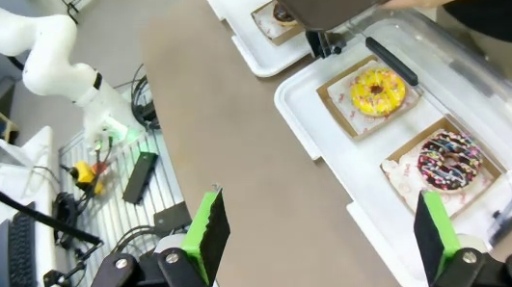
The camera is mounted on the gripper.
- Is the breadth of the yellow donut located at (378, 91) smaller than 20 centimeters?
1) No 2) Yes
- 2
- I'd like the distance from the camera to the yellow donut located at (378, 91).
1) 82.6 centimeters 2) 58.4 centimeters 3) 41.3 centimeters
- 2
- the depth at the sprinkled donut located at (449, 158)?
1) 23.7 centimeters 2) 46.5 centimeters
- 2
